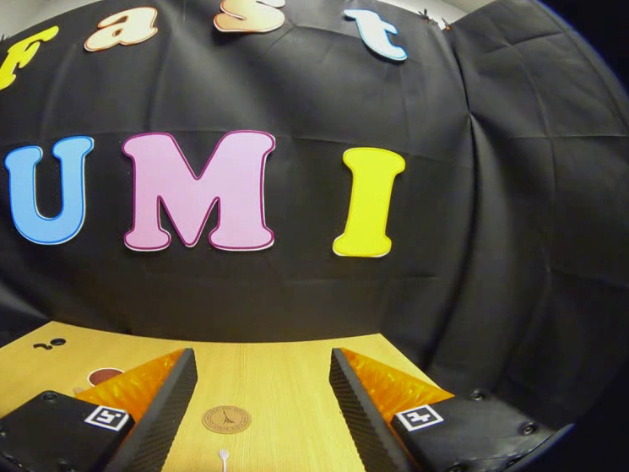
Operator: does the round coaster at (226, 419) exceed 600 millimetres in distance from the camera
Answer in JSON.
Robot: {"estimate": false}
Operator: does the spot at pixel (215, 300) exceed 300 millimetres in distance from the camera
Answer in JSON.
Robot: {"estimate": true}
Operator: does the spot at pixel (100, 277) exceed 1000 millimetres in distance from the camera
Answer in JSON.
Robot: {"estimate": false}
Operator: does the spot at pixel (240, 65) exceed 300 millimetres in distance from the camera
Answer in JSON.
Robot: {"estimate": true}
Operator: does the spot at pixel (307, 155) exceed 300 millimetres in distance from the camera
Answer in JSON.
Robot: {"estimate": true}
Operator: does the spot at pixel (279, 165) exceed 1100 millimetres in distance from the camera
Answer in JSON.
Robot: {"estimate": false}
